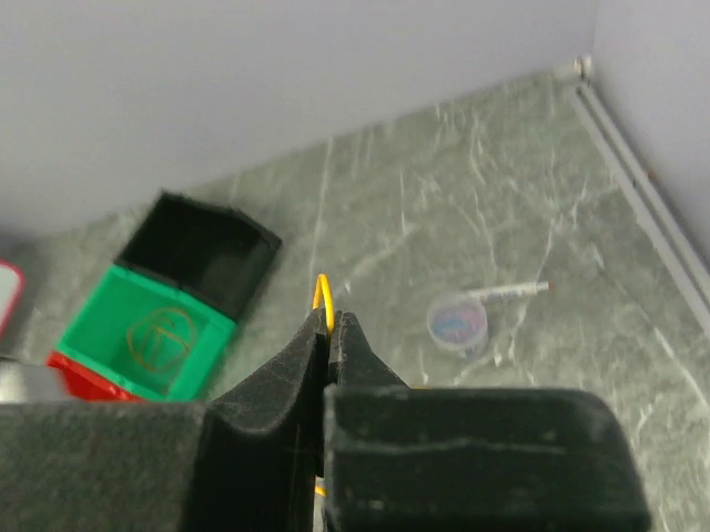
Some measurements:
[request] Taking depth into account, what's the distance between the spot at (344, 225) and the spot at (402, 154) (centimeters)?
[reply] Around 13.2 cm
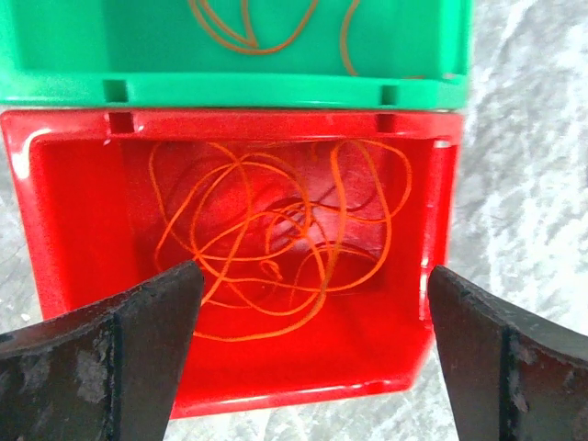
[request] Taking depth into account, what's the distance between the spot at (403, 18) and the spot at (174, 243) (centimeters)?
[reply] Around 16.7 cm
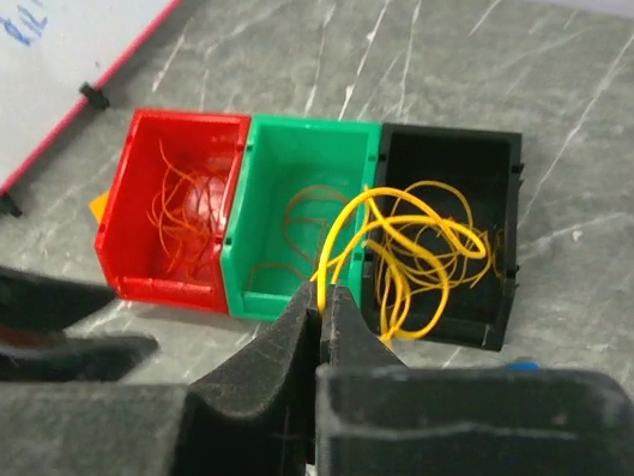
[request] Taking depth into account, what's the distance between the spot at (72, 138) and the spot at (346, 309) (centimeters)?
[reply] Around 58.8 cm
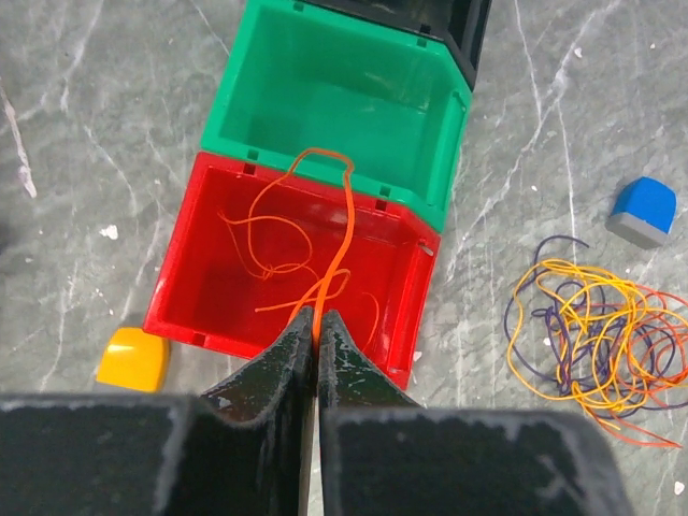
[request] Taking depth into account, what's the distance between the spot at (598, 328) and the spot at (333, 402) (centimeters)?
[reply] Around 38.4 cm
